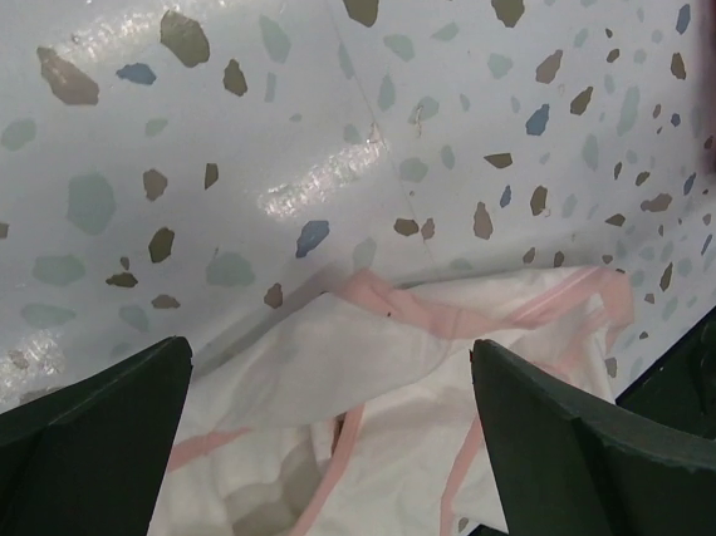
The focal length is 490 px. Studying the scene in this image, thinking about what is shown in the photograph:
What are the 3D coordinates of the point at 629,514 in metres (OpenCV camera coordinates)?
(0.037, 0.033, 0.066)

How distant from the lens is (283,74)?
18.8 centimetres

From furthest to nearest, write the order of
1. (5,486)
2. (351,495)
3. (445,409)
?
(445,409) → (351,495) → (5,486)

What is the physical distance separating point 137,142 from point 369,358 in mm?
123

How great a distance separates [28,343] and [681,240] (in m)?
0.38

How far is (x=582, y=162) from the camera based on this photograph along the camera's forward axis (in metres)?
0.27

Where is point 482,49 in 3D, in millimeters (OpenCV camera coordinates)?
(58, -101, 225)

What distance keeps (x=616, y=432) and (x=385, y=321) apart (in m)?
0.14

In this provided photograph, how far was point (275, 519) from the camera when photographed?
0.24 m

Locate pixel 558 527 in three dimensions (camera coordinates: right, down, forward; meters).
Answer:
(0.036, 0.047, 0.088)

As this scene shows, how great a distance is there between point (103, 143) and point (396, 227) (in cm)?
12.5

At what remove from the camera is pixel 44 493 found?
7.8cm

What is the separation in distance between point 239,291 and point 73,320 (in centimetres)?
6.1

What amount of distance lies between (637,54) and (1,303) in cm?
32.5

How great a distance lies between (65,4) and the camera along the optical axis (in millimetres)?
152

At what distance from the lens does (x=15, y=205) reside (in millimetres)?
160

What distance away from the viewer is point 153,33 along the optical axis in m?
0.17

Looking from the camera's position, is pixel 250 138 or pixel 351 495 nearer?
pixel 250 138

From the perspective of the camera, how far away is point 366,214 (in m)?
0.22

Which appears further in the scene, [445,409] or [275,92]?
[445,409]

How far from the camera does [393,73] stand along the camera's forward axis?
0.683ft

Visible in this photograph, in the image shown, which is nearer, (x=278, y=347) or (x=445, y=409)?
(x=278, y=347)

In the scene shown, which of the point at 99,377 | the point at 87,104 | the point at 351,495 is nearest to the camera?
the point at 99,377
